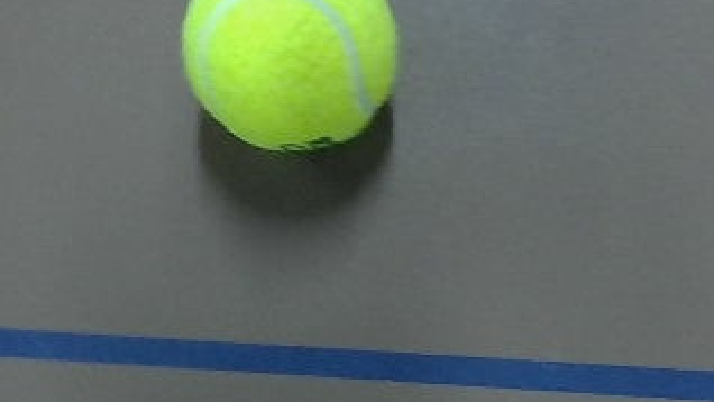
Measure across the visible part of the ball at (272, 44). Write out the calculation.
True size ≈ 6.7 cm
Opposite edges: (182, 44), (396, 44)
Apparent size = 396 - 182 = 214 px
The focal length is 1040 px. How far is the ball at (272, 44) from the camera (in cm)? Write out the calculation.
Distance = focal length × true size / apparent size = 1040 × 6.7 / 214 = 32.6 cm
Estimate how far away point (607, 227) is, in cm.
36.0
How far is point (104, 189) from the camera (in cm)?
37.4
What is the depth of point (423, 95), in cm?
36.9
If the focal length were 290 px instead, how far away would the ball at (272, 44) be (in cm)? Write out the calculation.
Distance = focal length × true size / apparent size = 290 × 6.7 / 214 = 9.1 cm
